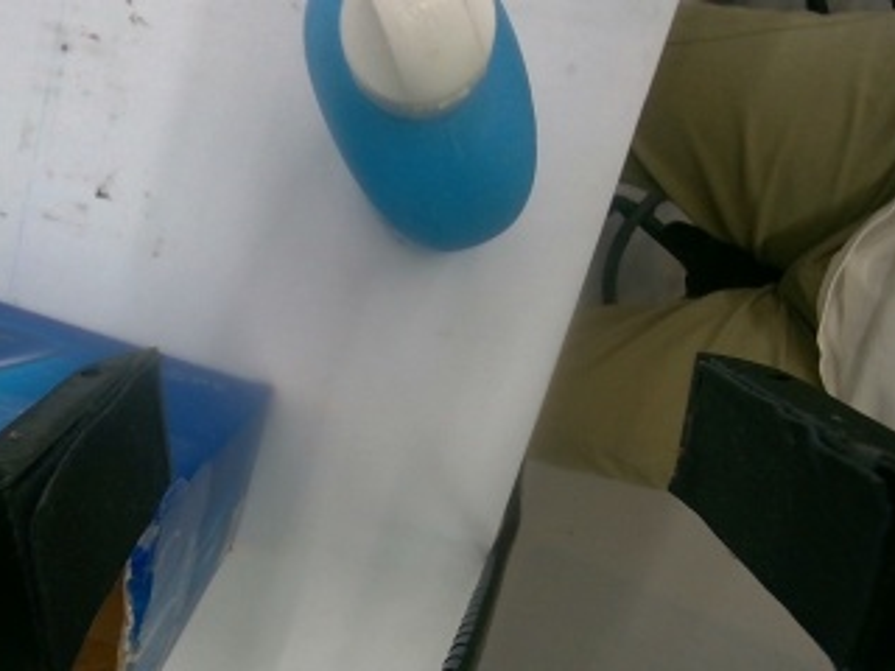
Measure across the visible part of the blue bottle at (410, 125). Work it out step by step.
True span ~ 5.2 cm
Endpoints: (328, 125), (532, 125)
Span in the image = 532 - 328 = 204 px
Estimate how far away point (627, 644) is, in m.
1.028
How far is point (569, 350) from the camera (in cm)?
46.6
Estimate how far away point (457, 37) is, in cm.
12.3
